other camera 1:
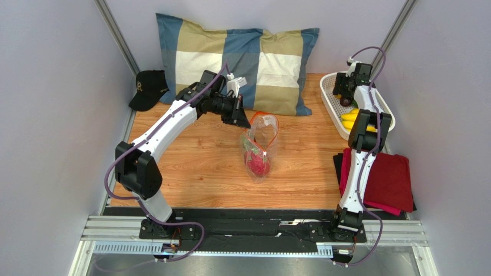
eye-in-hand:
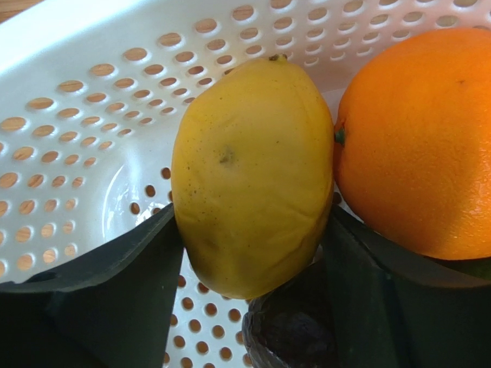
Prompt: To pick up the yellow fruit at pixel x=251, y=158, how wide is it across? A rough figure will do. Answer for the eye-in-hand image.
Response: 0.05 m

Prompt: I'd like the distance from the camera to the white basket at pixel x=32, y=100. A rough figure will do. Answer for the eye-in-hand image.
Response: 0.10 m

